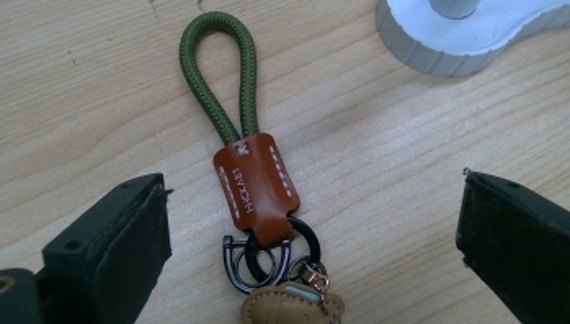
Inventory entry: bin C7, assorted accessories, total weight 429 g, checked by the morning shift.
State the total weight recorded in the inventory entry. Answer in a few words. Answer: 429 g
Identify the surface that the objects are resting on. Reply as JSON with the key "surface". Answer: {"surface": "light wood-grain surface"}
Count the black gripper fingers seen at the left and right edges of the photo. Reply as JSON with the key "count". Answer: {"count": 2}
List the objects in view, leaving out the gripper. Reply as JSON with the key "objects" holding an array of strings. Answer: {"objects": ["keychain with a green cord loop and brown leather tab", "grey plastic object with a rounded, ridged edge"]}
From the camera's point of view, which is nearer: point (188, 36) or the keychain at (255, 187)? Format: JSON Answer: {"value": "keychain at (255, 187)"}
